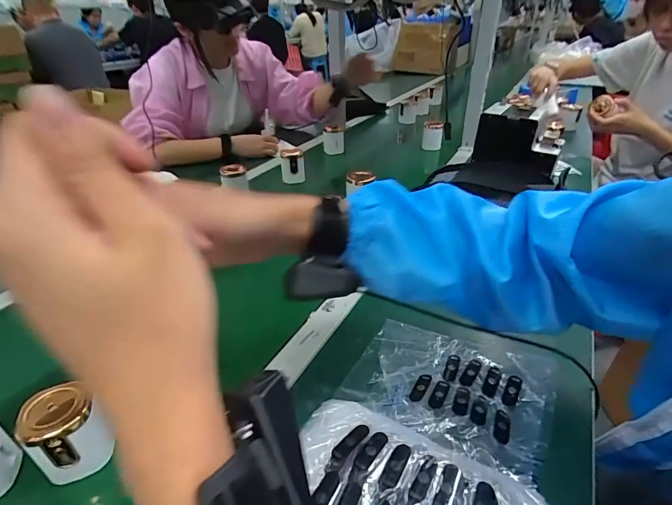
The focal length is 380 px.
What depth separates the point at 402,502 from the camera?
28.3 centimetres

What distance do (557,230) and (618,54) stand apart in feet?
3.831

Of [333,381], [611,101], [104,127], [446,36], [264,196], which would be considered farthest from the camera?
[446,36]

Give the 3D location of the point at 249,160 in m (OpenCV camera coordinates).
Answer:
(-0.257, -0.274, 1.119)

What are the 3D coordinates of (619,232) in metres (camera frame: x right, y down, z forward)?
(0.220, -0.016, 0.291)

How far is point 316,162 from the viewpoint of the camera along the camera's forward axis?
1.056 metres

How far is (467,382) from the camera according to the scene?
41.5cm

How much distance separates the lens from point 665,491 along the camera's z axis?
1.290 feet

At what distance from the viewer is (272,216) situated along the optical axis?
0.981 feet

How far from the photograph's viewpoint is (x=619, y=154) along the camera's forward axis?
1157 millimetres

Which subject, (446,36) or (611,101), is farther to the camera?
(446,36)

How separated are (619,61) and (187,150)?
127.8 cm

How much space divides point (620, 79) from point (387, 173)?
0.739 m

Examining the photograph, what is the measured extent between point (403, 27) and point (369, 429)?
2.212m

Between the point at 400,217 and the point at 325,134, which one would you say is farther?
the point at 325,134

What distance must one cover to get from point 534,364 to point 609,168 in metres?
1.128

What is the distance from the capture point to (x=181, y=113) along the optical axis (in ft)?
3.749

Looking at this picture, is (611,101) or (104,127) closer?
(104,127)

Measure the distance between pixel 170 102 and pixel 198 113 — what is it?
95 mm

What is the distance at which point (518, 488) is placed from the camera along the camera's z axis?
30.3 centimetres

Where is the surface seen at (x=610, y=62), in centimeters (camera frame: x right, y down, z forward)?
(81.7, -56.3, 111.5)

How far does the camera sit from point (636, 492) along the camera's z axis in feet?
1.326

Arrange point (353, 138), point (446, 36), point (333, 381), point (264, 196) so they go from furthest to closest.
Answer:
point (446, 36), point (353, 138), point (333, 381), point (264, 196)
